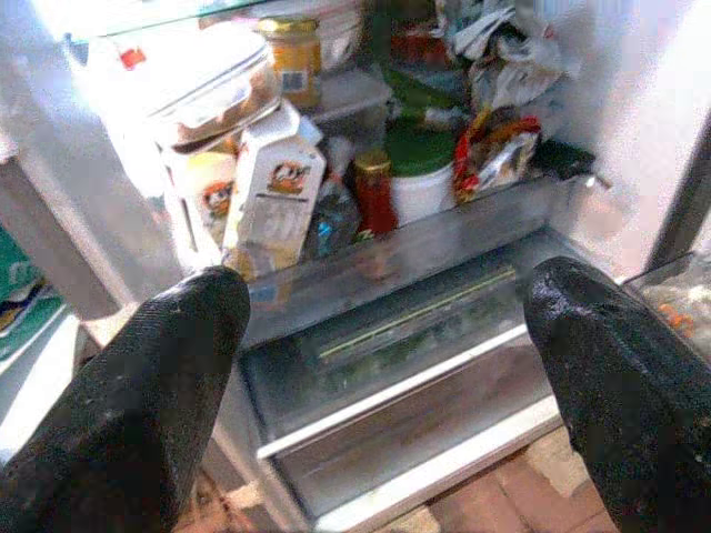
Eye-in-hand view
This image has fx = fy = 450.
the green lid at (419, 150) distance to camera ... 19.8 inches.
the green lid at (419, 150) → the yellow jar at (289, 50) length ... 6.7 inches.
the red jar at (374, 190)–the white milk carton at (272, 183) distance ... 4.7 inches.
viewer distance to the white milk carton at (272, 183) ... 16.7 inches.
